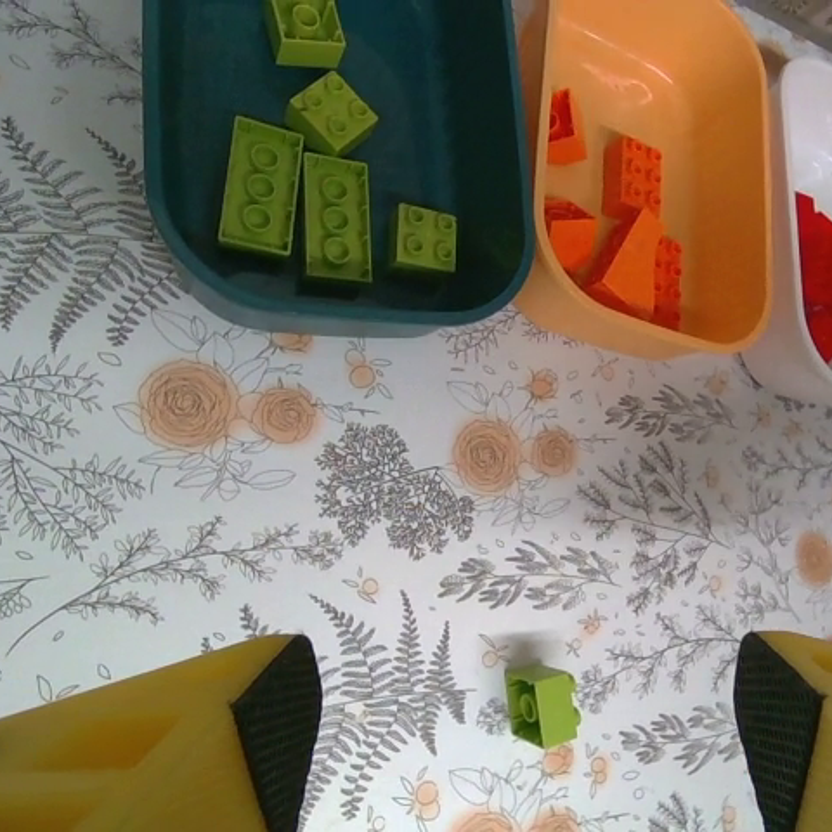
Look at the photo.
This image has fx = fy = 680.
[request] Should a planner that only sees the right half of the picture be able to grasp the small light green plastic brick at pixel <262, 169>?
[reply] no
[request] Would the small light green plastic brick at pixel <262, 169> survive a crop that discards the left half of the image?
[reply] no
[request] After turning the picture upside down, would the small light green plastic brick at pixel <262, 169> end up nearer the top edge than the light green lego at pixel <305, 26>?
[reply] yes
